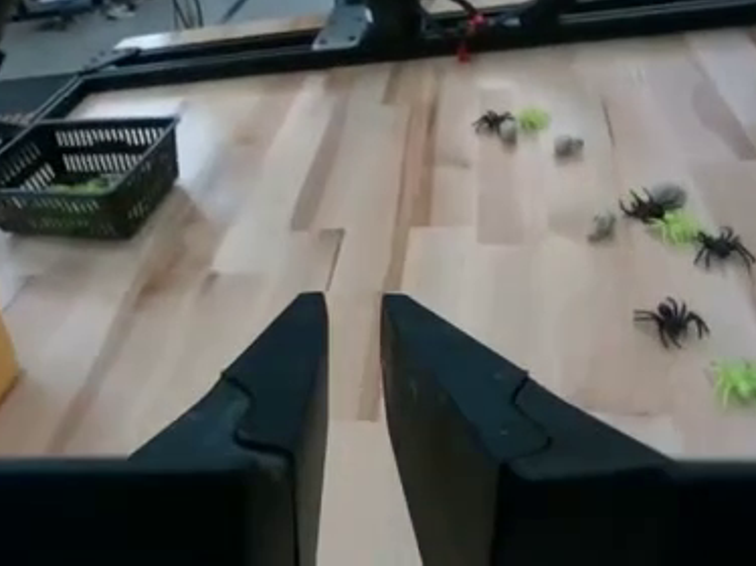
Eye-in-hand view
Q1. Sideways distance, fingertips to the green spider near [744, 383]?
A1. The left/right displacement of the green spider near [744, 383] relative to the tool tip is 18.7 centimetres right.

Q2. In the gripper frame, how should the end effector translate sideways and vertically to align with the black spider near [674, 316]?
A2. In the gripper's own frame, pointing the fingers straight at the black spider near [674, 316] calls for a shift of 18.0 centimetres right and 10.8 centimetres down.

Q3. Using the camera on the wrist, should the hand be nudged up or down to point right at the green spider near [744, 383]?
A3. Judging by the wrist camera, the tool tip reaches alignment with the green spider near [744, 383] by moving down.

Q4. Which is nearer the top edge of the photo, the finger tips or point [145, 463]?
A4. The finger tips are closer to the top edge than point [145, 463].

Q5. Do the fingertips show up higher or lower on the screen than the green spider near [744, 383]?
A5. The fingertips are higher in the shot.

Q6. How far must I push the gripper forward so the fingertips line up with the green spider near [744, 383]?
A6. Along the gripper's pointing direction, the green spider near [744, 383] lies ahead of the fingertips by 14.6 centimetres.

